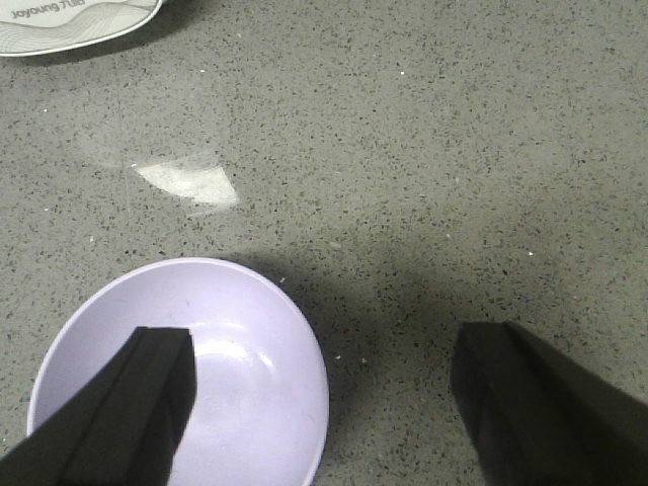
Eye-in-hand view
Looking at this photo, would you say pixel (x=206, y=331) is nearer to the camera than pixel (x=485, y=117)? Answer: yes
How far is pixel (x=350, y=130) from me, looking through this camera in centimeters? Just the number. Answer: 33.2
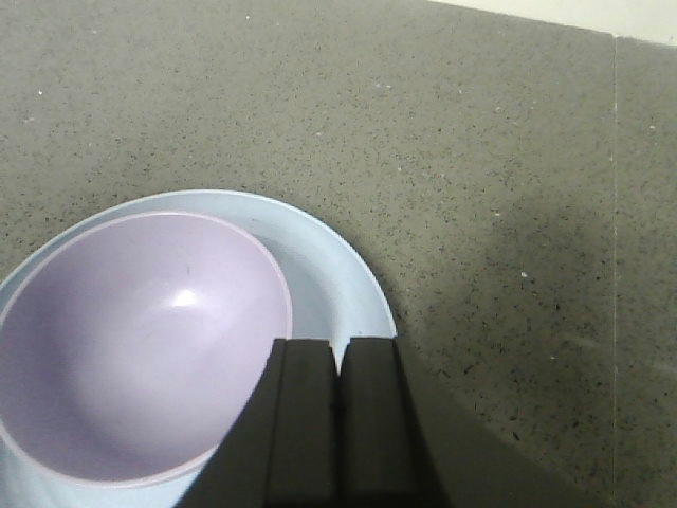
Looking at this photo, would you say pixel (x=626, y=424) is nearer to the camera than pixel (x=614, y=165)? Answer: yes
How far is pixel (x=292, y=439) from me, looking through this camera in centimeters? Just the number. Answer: 8.0
